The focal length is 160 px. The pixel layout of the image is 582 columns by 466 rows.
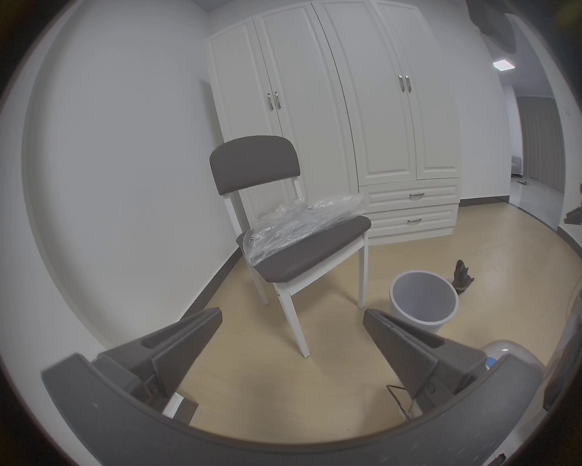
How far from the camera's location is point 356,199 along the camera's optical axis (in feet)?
1.559

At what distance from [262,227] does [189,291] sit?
71.7 cm

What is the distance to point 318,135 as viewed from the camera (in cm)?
81.6

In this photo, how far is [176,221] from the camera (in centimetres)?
76.9

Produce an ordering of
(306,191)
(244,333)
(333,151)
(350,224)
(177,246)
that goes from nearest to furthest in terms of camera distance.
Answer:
(350,224) < (244,333) < (177,246) < (333,151) < (306,191)

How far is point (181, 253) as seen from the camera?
0.776m

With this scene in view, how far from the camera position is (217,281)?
3.366 feet

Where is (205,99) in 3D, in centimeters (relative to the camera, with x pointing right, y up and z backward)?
(-73.7, 115.5, -98.5)

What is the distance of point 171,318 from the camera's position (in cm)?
62.3

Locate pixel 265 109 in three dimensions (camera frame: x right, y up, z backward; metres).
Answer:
(-0.155, 0.743, -0.788)

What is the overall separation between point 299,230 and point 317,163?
65.5cm

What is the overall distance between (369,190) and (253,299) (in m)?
0.968

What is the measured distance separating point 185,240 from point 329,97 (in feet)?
3.837

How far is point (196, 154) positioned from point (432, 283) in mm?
1482

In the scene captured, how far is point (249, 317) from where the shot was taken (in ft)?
2.448

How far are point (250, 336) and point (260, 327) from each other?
2.46 inches

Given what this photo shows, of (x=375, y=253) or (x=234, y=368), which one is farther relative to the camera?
(x=375, y=253)

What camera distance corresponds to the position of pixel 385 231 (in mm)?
1003

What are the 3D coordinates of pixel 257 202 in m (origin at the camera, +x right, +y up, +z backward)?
(-0.234, 0.220, -1.070)

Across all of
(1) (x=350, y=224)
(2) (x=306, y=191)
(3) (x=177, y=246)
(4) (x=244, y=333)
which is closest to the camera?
(1) (x=350, y=224)

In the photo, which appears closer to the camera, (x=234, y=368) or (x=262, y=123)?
(x=234, y=368)

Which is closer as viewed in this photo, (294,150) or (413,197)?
(294,150)

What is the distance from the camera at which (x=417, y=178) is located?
80.1 cm
